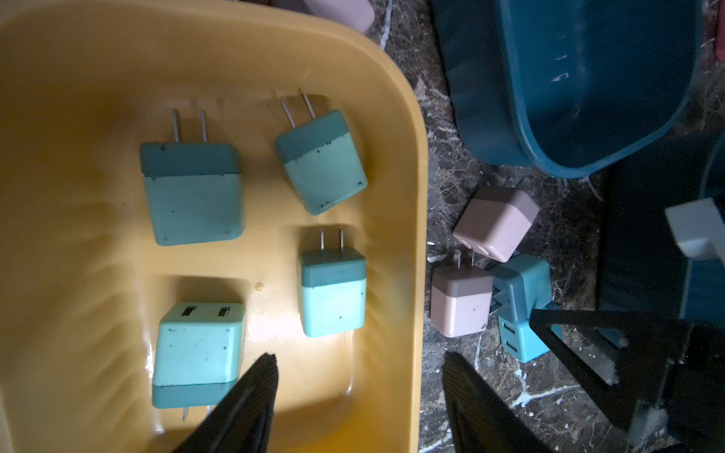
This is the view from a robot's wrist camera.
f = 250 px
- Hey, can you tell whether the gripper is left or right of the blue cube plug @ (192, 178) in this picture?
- Right.
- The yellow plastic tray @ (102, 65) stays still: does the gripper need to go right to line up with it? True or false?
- False.
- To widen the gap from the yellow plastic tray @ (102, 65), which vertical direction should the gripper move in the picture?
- Down.
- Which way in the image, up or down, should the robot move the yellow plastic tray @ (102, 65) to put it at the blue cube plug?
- Down.
